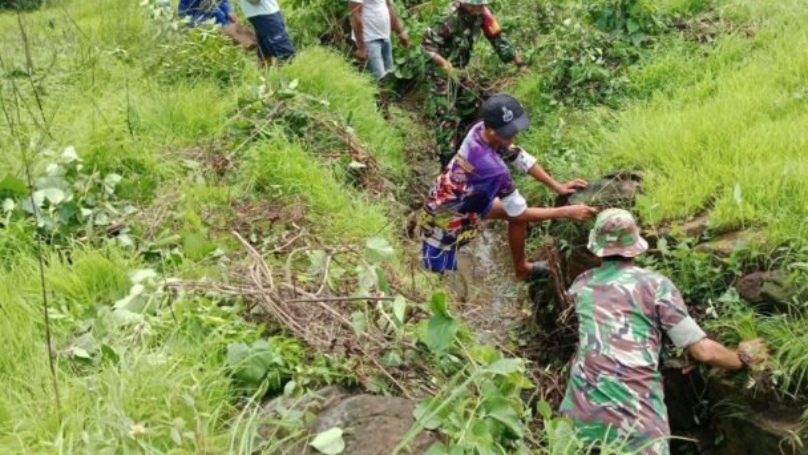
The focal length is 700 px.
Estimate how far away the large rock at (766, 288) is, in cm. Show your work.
Endpoints: (736, 290), (797, 290)
Actual size ≈ 31.4 cm
Size in pixels = 797 - 736 = 61 px
Depth = focal length * actual size / size in pixels = 700 * 31.4 / 61 = 360.3 cm
